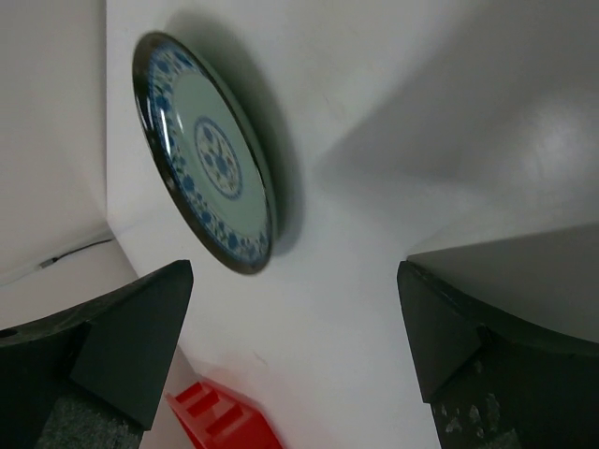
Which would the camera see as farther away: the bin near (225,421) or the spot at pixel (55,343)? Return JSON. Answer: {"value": "bin near (225,421)"}
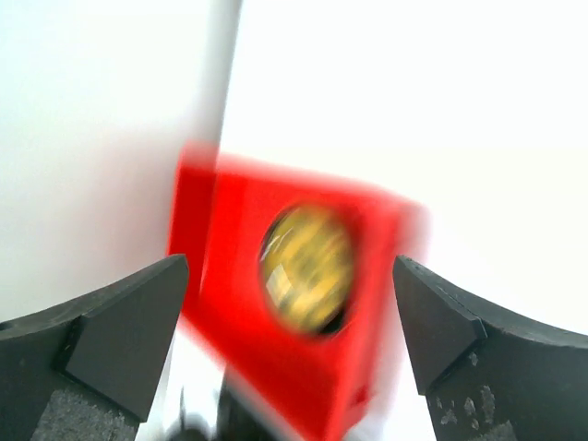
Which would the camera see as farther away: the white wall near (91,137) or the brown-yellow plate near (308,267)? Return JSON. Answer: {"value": "white wall"}
